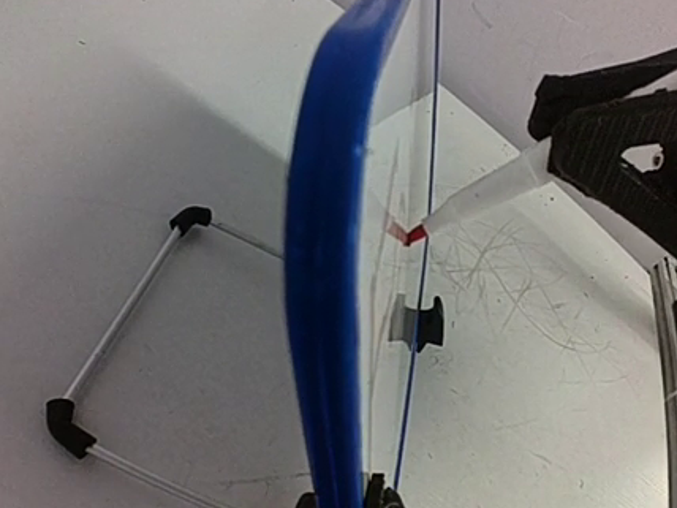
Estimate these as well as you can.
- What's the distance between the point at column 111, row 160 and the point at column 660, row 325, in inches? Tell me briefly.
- Estimated: 24.9 inches.
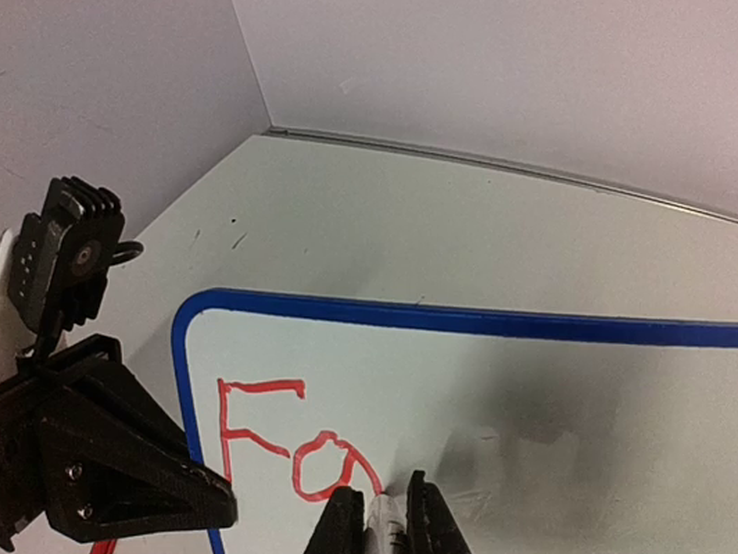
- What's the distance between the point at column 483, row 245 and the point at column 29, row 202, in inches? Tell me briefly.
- Estimated: 18.7 inches.
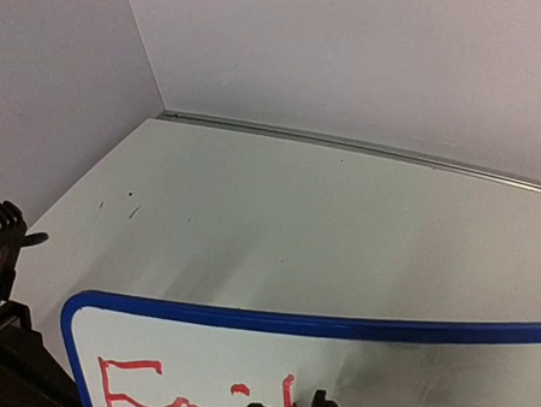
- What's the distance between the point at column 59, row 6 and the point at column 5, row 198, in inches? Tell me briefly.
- Estimated: 11.0 inches.
